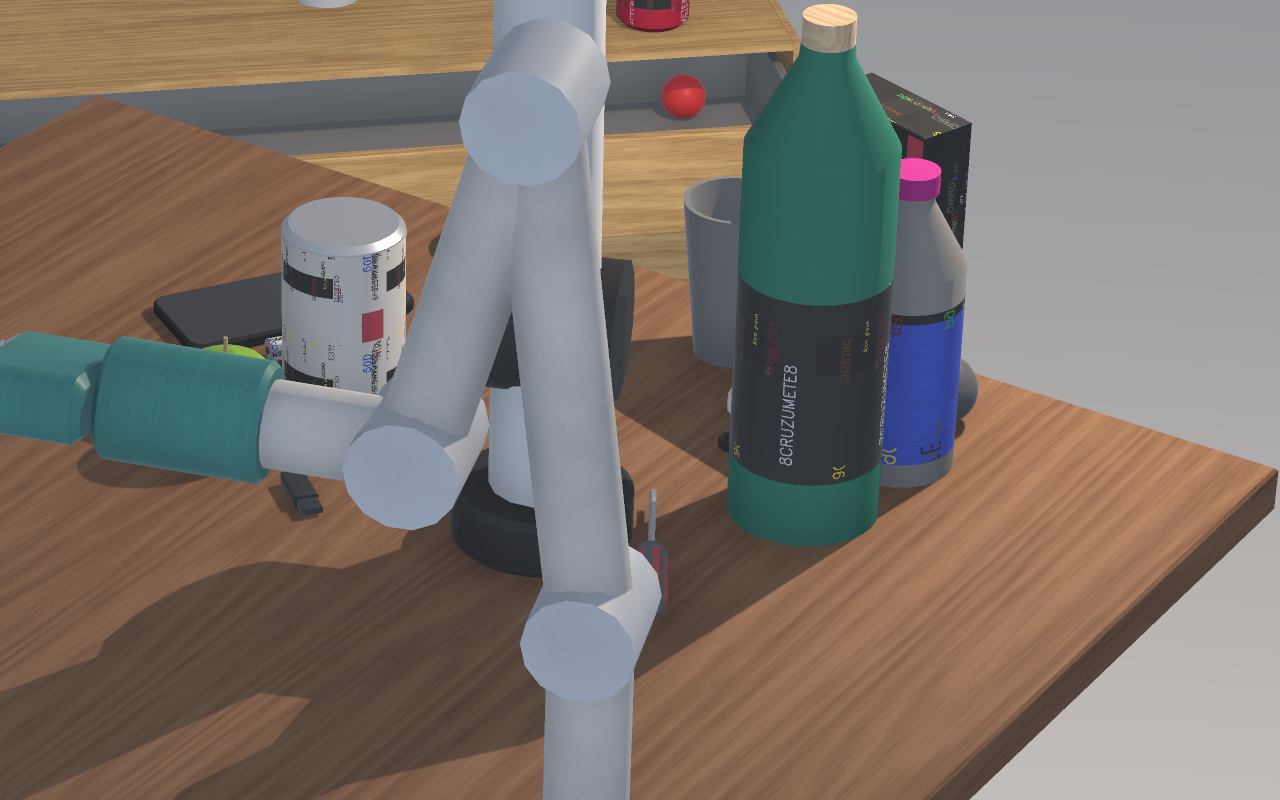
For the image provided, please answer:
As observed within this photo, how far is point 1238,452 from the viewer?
437.2 cm

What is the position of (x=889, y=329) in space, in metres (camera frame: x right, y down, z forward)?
(0.141, -0.040, 2.536)

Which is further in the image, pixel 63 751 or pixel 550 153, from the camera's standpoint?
pixel 63 751

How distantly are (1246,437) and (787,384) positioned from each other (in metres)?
1.950

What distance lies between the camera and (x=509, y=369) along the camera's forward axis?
97.56 inches

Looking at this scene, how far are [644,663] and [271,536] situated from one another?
0.246 m

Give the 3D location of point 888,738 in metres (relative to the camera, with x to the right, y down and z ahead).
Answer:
(0.132, 0.180, 2.392)

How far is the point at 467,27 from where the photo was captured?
393.7 cm

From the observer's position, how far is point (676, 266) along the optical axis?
12.850 ft

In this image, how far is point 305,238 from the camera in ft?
8.671

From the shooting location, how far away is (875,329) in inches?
99.02

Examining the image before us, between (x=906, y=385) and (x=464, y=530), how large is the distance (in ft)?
0.894

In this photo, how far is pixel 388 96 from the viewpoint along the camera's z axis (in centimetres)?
399.0

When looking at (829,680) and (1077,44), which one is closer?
(829,680)

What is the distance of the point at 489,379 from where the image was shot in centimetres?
248.9

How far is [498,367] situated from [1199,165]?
2563 mm

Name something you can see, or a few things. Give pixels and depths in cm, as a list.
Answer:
- USB stick (301, 493): 258.4 cm

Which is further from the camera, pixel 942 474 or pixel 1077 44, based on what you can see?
pixel 1077 44
